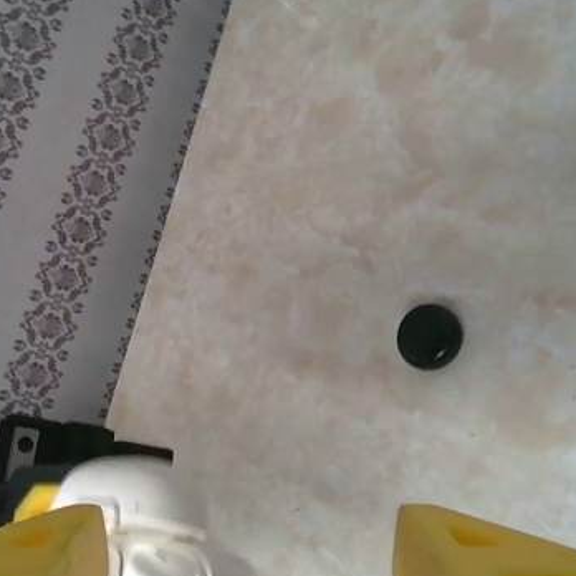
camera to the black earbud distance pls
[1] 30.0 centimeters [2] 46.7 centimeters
2
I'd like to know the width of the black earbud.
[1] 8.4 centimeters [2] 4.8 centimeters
2
